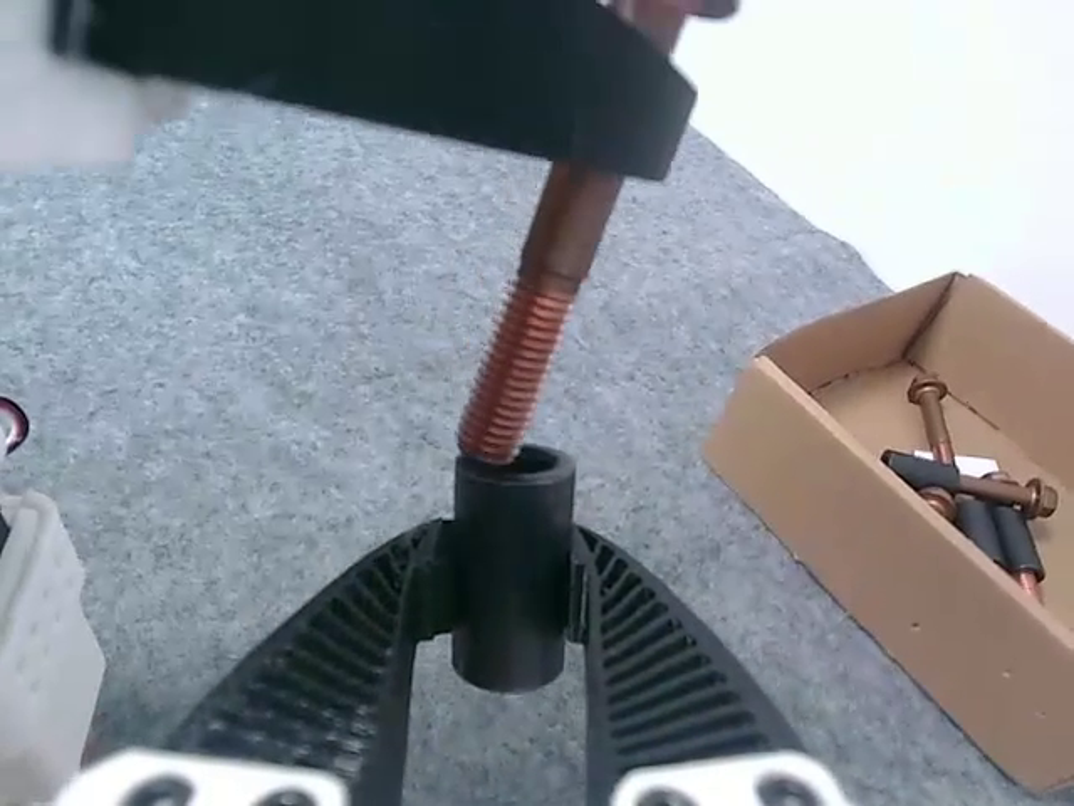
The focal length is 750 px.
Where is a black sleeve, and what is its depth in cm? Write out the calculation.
Location: (514, 563)
Opposite edges: (452, 566), (569, 571)
Size in pixels = √((569 - 452)² + (571 - 566)²) = 117 px
True size ≈ 2.0 cm
Depth = focal length × true size / size in pixels = 750 × 2.0 / 117 = 12.8 cm
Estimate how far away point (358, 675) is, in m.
0.091
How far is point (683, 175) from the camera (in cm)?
55.8
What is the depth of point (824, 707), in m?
0.293
